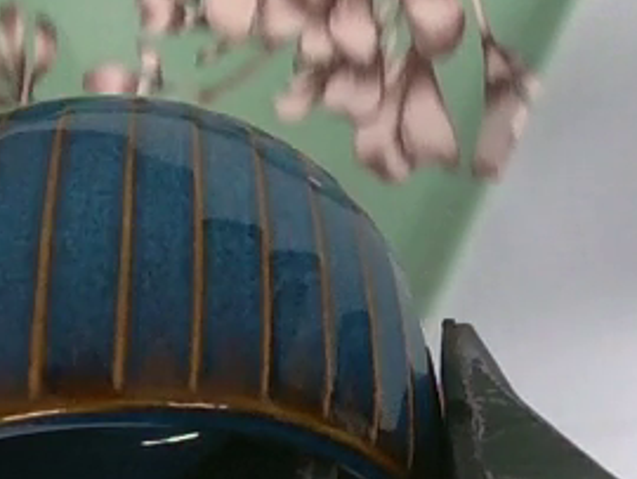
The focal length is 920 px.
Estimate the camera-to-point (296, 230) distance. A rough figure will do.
11 cm
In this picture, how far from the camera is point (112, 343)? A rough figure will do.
9 cm
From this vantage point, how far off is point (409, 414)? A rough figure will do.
11 cm
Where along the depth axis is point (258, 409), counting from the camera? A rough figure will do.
9 cm
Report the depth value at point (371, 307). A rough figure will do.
11 cm
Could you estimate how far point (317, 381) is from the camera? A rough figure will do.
10 cm
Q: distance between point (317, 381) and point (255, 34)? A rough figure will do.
22 cm
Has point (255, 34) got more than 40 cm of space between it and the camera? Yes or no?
No
